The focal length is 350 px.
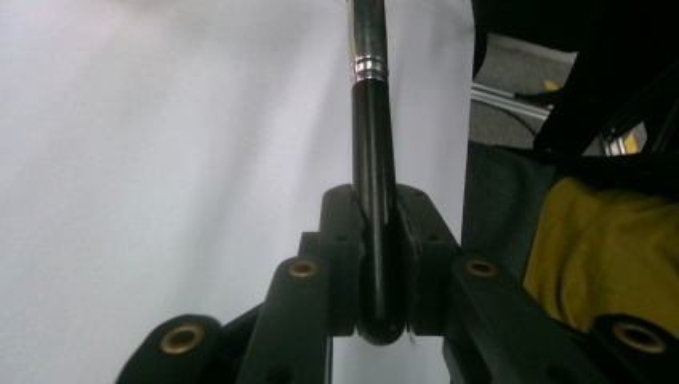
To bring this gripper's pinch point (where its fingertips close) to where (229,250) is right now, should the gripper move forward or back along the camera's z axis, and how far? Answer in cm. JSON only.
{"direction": "forward", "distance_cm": 6.4}

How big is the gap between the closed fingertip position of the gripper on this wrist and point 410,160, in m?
0.123

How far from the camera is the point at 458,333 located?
68 millimetres

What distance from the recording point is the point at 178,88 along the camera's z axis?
0.226 meters

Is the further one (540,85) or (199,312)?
(540,85)

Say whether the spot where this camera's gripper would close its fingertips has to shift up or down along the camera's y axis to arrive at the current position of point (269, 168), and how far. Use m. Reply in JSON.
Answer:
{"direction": "up", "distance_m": 0.021}

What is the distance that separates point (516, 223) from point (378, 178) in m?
0.268

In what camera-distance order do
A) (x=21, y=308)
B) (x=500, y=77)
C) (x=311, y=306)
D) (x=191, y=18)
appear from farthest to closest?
(x=500, y=77), (x=191, y=18), (x=21, y=308), (x=311, y=306)

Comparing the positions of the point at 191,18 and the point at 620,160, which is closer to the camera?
the point at 191,18

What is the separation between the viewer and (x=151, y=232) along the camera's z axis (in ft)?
0.576

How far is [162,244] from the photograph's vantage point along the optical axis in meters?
0.174

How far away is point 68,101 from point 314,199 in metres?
0.161

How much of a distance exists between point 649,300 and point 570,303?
45 mm

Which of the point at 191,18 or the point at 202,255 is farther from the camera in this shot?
the point at 191,18

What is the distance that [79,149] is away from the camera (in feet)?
0.633

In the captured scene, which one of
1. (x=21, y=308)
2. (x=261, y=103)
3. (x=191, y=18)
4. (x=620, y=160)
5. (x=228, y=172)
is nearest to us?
(x=21, y=308)

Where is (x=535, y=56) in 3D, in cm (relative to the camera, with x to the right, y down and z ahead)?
(79.7, -55.2, 140.3)

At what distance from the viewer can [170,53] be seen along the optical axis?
0.791 ft

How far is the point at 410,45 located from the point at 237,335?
0.283 meters

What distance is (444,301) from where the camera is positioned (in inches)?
2.86

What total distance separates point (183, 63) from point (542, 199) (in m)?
0.324

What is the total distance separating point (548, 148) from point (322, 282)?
0.500 m

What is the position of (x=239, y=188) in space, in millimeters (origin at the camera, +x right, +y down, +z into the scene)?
(-57, -3, 197)

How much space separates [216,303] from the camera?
6.45 inches

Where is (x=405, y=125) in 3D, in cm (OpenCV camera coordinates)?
(4.6, -4.7, 24.3)

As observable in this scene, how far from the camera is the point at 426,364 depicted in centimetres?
16.6

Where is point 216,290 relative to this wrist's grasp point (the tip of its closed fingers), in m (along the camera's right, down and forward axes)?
(-0.069, 0.040, 0.054)
